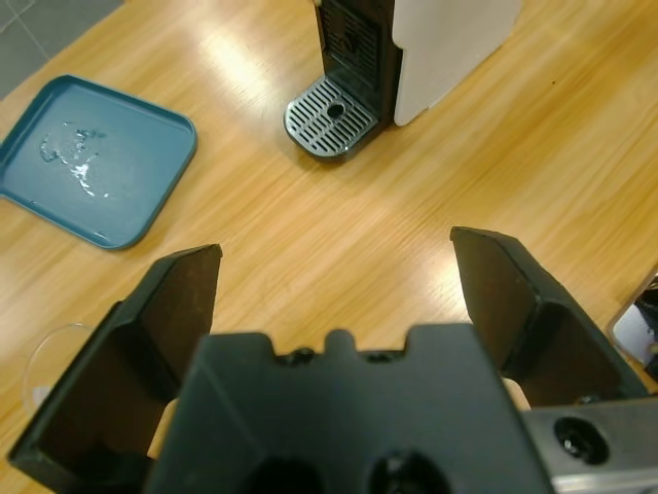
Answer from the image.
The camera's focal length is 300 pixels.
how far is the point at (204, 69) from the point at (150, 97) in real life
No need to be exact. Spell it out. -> seven centimetres
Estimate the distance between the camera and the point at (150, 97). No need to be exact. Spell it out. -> thirty-seven centimetres
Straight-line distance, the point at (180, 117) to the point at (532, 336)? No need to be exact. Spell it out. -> forty centimetres
